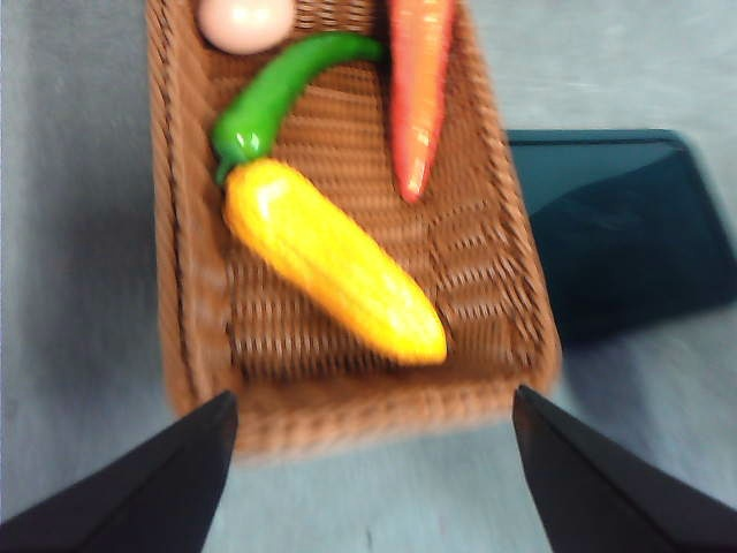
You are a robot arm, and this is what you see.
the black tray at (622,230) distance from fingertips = 366 millimeters
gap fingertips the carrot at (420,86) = 255 millimeters
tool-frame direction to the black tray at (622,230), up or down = Down
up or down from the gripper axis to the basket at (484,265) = Down
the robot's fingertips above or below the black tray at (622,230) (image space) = Below
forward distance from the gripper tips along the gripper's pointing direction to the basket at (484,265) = 188 millimeters
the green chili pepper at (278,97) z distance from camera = 301 millimeters
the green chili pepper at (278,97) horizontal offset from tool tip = Left 58 millimeters
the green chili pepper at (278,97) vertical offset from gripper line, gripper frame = Up 62 millimeters
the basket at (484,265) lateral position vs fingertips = Right 63 millimeters
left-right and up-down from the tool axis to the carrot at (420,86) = Right 26 millimeters, then up 68 millimeters
